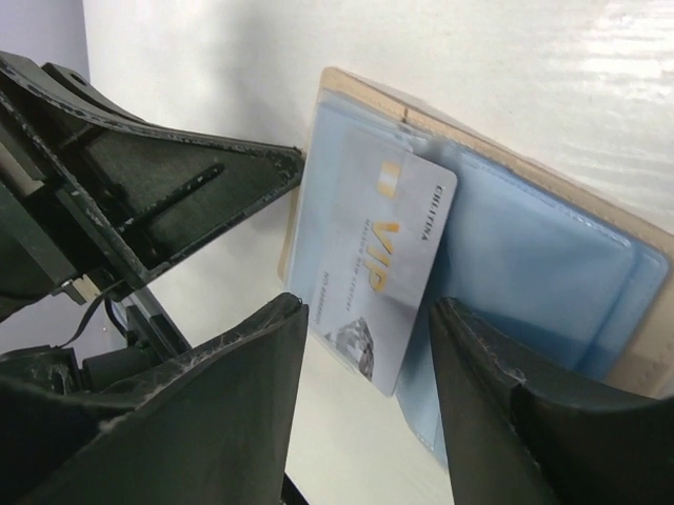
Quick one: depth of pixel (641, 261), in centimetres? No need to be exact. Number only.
10

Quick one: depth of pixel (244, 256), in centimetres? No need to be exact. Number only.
29

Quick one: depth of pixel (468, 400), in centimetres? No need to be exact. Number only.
9

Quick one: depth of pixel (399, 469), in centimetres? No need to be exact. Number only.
20

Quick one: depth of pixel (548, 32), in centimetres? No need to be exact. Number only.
12

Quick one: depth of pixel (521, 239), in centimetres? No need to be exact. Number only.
12

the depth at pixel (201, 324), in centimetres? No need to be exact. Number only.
38

